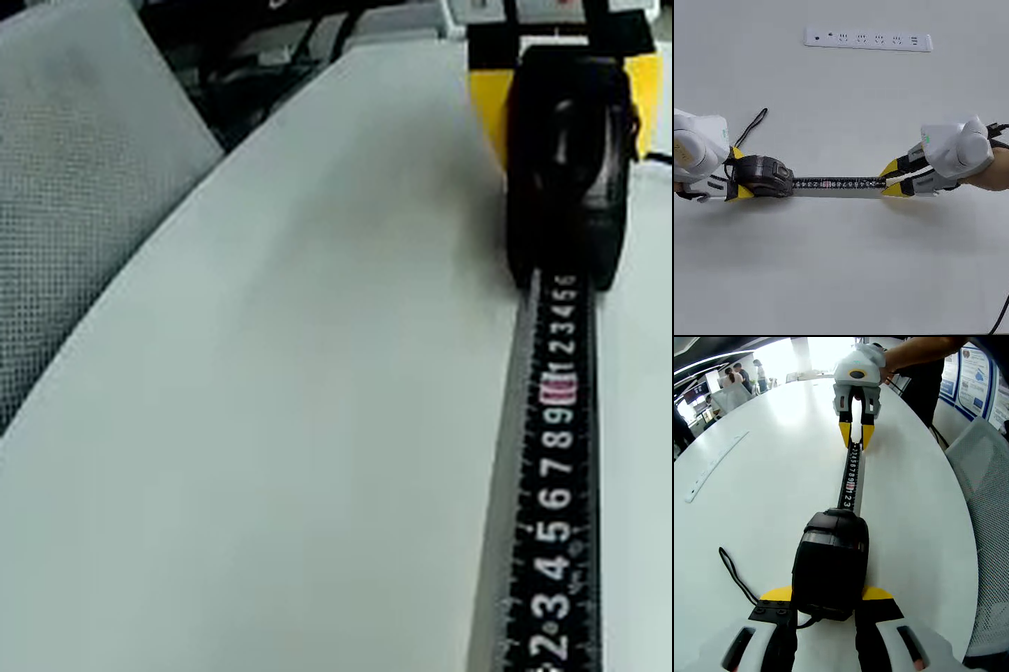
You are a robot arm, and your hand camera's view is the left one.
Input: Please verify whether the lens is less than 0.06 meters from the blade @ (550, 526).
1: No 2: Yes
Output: 1
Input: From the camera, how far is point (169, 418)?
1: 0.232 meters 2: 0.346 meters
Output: 1
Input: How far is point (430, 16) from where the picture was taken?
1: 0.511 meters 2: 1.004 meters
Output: 2
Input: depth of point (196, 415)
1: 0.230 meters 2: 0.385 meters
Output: 1
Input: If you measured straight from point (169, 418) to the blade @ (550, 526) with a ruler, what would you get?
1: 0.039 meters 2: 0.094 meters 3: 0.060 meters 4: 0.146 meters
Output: 4
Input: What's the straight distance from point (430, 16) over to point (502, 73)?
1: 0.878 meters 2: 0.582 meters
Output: 1
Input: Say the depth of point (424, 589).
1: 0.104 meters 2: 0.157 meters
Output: 2
